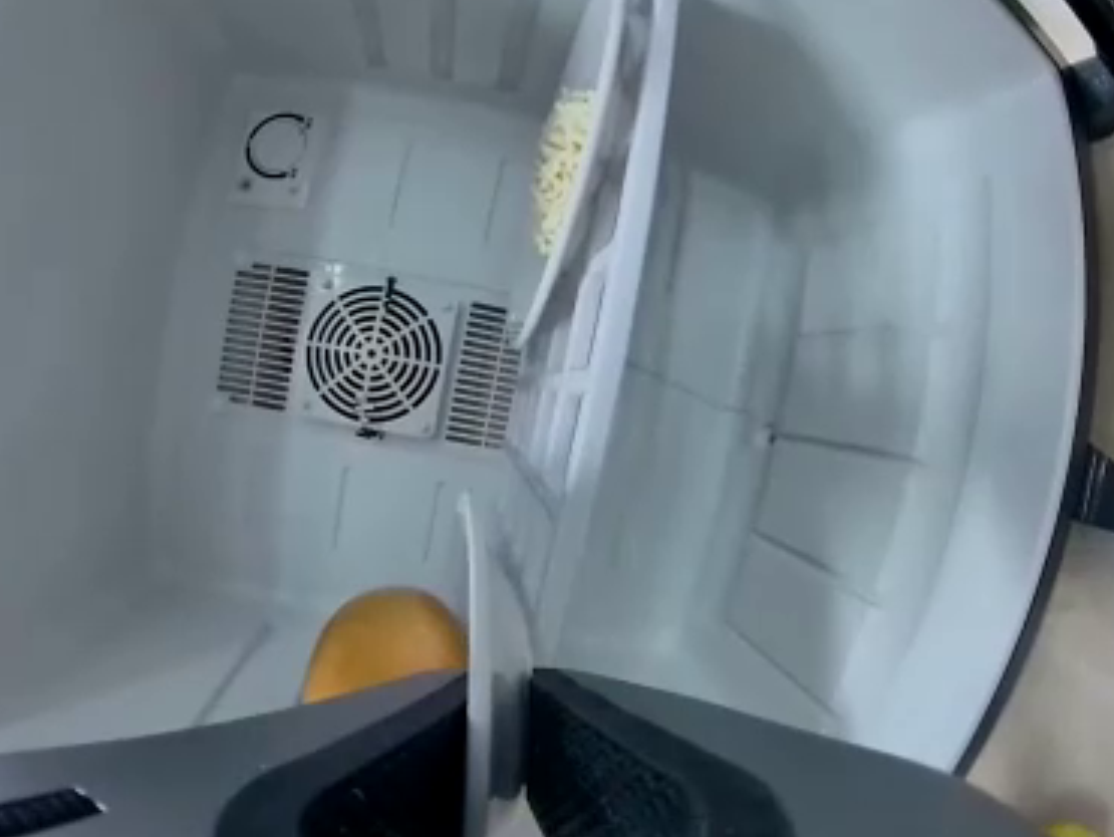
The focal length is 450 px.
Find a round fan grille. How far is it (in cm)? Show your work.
Location: (371, 344)
Opposite edges: (374, 287), (374, 423)
Size in pixels = 423 − 287 = 136 px
True size ≈ 7.9 cm
Distance from the camera = focal length × true size / size in pixels = 450 × 7.9 / 136 = 26.1 cm
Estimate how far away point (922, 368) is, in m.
0.162
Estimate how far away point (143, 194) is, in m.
0.178
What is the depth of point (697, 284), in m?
0.271
